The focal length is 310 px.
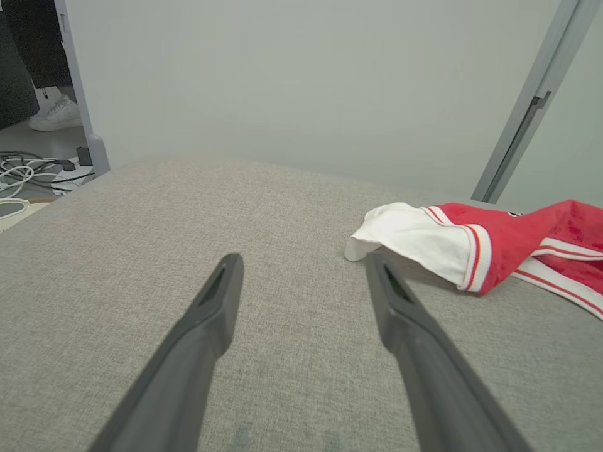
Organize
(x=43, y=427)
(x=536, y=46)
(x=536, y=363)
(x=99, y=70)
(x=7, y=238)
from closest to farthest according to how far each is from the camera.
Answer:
(x=43, y=427) → (x=536, y=363) → (x=7, y=238) → (x=536, y=46) → (x=99, y=70)

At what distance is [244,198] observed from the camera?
13.88 inches

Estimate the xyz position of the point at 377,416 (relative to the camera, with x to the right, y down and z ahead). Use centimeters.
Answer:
(4.2, 10.6, 16.4)

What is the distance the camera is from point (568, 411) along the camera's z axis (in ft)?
0.562

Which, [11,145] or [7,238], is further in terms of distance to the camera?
[11,145]

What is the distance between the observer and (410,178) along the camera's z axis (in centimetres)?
72.3

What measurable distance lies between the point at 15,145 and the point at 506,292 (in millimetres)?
1763

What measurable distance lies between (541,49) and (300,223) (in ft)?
1.983

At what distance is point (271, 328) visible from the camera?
20.5cm

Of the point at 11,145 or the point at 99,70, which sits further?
the point at 11,145

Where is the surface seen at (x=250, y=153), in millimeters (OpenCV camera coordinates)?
(-122, -176, 765)

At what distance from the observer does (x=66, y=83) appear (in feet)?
4.638

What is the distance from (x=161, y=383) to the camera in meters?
0.060

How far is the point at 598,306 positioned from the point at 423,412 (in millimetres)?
288

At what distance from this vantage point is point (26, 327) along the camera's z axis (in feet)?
0.639

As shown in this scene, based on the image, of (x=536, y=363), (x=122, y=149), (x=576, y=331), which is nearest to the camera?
(x=536, y=363)

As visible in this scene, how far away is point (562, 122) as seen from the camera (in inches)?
24.00

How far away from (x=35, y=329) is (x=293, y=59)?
24.60 inches

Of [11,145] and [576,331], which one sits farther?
[11,145]

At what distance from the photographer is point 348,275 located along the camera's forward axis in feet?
0.827

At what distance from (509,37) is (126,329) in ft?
2.419

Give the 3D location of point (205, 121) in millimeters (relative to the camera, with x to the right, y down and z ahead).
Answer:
(-227, -246, 746)

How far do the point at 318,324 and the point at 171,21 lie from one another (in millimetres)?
709
